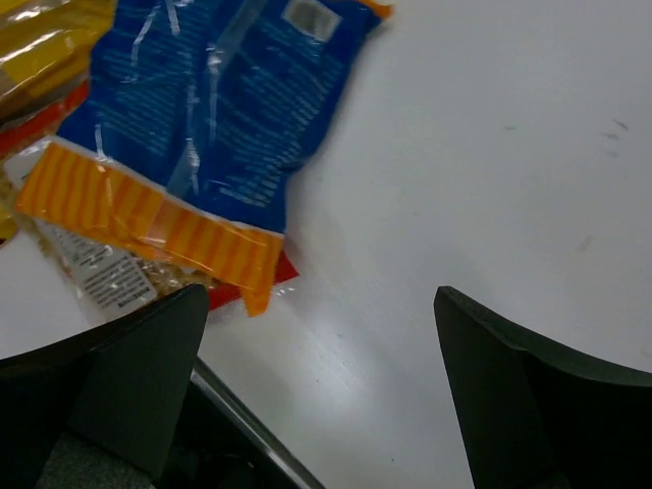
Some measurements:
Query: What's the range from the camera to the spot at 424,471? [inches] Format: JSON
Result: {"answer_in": 15.4}
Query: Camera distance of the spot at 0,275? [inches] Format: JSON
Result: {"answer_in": 14.4}
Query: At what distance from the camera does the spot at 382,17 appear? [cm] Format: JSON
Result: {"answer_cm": 30.7}
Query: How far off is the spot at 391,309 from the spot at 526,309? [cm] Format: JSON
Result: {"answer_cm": 12.0}
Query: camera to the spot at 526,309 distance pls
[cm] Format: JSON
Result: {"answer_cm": 35.6}
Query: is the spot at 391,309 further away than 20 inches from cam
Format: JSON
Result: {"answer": false}
